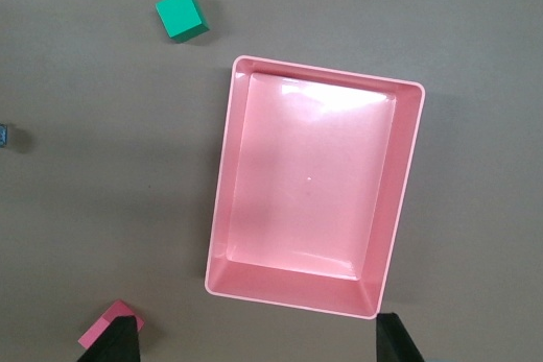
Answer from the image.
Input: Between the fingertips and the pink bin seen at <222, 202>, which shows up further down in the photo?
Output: The fingertips.
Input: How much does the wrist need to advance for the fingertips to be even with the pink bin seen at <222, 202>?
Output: About 40.0 centimetres.
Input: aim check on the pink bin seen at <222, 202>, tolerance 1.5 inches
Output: No.
